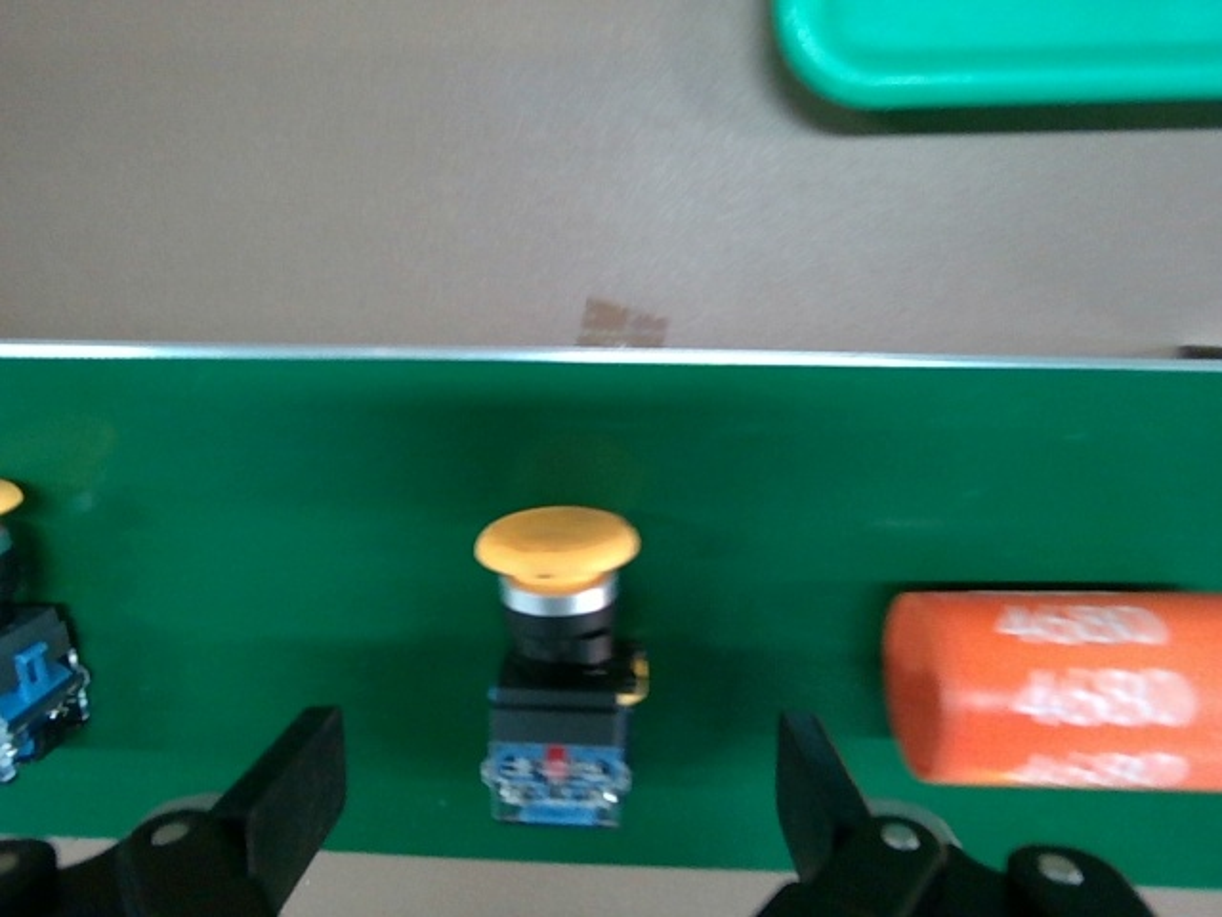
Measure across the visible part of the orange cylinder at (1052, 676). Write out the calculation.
True size ~ 4.5 cm
Edges: (1050, 785), (1055, 591)
Size in the image = sqrt((1055 - 1050)**2 + (785 - 591)**2) = 194 px
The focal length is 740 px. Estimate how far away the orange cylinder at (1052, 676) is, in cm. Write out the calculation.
Depth = focal length * true size / size in the image = 740 * 4.5 / 194 = 17.2 cm
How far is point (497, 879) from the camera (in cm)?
30.5
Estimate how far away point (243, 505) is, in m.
0.199
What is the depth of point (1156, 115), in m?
0.233
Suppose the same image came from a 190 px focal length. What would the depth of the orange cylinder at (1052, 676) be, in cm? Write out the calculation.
Depth = focal length * true size / size in the image = 190 * 4.5 / 194 = 4.4 cm
